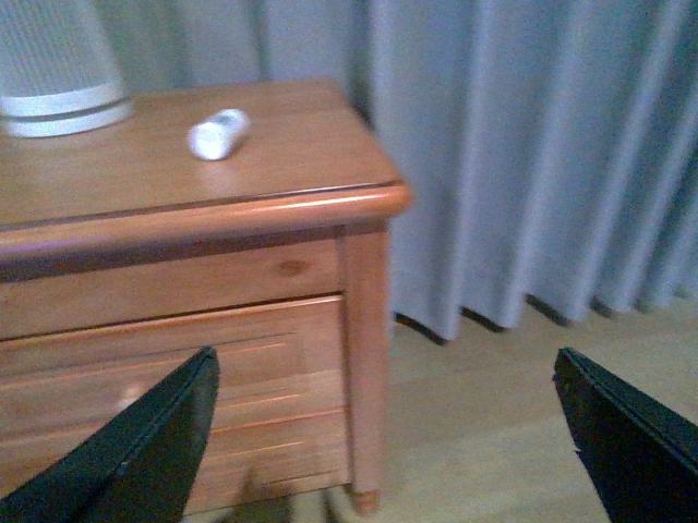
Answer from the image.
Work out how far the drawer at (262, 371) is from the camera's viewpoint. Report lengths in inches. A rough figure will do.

16 in.

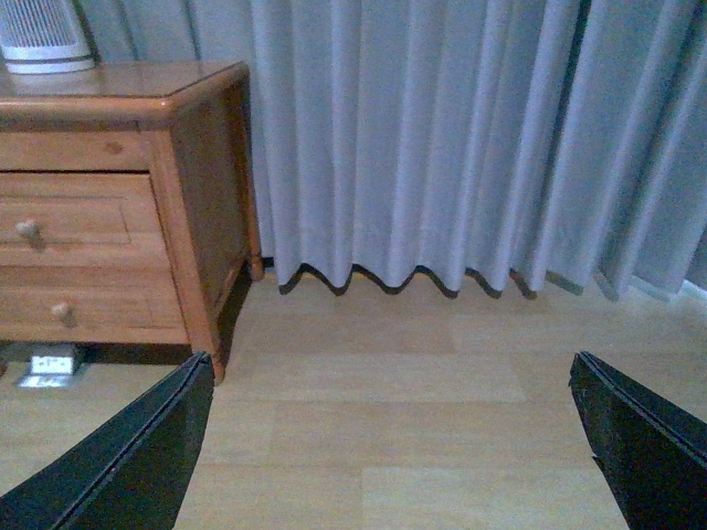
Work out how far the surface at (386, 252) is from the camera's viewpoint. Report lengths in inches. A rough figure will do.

38 in.

